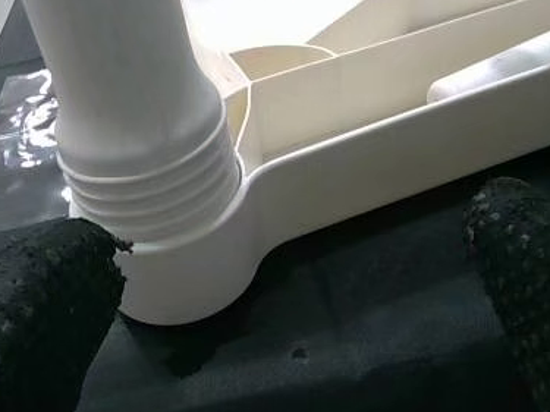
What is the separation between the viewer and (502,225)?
9.0 cm

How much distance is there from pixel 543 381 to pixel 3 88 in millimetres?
324

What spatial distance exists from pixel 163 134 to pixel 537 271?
0.096 metres

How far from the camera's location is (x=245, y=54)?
23.1 cm

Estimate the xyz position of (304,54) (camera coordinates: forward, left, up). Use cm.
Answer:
(22.7, -1.1, 5.8)

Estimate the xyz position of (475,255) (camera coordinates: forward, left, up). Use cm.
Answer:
(9.9, -3.3, -0.8)

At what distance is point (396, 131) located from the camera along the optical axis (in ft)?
0.601

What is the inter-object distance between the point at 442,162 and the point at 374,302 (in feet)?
0.184

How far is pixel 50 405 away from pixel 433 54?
0.651 feet

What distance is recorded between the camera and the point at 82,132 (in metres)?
0.150

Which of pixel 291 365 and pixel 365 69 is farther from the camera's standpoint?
pixel 365 69

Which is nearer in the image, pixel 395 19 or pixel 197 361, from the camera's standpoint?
pixel 197 361

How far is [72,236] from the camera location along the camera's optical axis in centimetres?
8.9

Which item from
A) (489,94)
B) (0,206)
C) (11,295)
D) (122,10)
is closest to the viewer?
(11,295)

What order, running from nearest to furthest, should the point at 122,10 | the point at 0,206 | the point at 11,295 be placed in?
1. the point at 11,295
2. the point at 122,10
3. the point at 0,206

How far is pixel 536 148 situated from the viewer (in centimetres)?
21.2

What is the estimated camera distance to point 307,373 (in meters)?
0.161

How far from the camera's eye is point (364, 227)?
0.653ft

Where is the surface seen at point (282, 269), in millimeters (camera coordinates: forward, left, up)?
(190, -2, -20)

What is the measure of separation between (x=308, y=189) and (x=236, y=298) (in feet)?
0.131

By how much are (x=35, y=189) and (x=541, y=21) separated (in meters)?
0.218

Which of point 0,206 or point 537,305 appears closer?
point 537,305

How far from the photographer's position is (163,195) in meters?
0.155
